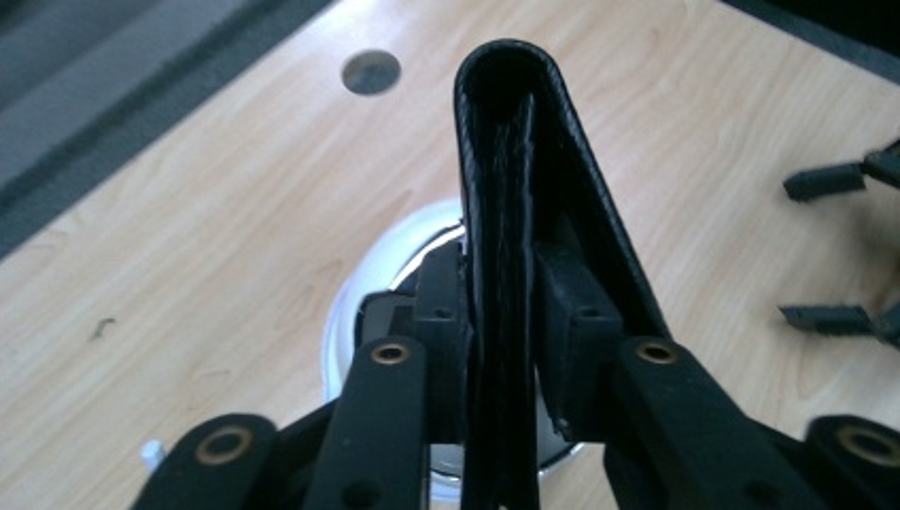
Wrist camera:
The range from the camera to the dish at 351,309 is 0.191 m.
Measured across, the grommet at 372,71 comes to 0.048 m.
By my estimate, the grommet at 372,71 is 0.379 m from the camera.
